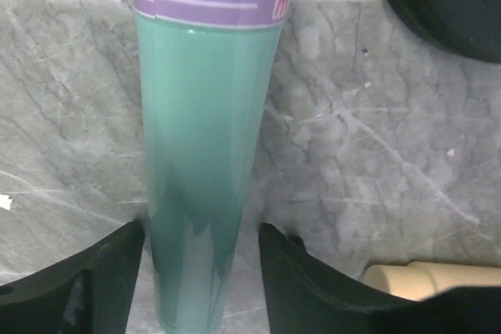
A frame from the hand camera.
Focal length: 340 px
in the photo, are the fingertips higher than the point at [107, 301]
Yes.
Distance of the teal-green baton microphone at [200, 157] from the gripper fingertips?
5.9 centimeters.
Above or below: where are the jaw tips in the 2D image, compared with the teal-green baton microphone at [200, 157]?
Below.
